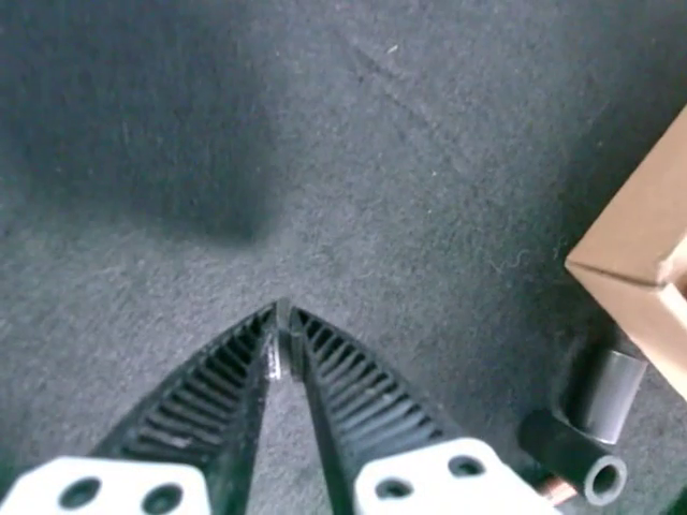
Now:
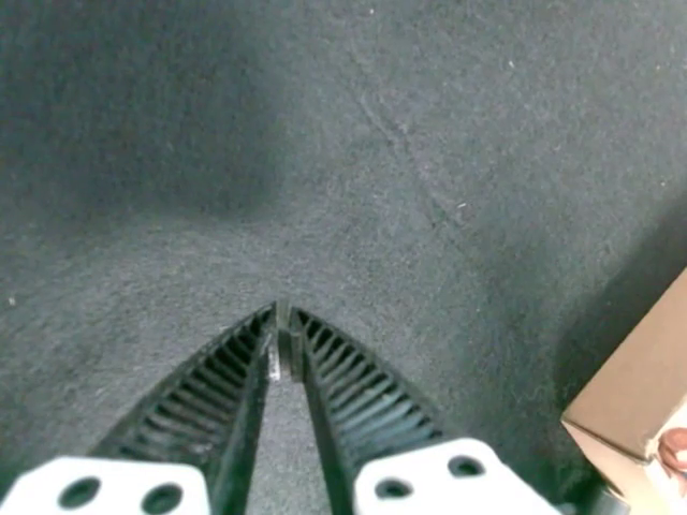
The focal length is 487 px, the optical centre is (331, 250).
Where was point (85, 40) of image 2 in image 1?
out of view
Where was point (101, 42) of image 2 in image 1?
out of view
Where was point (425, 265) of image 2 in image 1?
[360, 131]
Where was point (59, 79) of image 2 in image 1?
out of view
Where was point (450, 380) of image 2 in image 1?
[412, 257]
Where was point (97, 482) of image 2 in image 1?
on the gripper
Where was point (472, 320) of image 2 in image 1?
[428, 186]
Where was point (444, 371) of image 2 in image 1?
[404, 248]
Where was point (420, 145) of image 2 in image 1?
out of view
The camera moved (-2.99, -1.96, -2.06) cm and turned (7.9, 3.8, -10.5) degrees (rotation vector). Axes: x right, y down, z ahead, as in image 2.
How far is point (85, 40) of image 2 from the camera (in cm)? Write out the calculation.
Same point in image 1: out of view, so can't triangulate
Estimated depth ≈ 13.8 cm
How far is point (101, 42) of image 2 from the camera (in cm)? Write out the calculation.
Same point in image 1: out of view, so can't triangulate
Estimated depth ≈ 14.0 cm
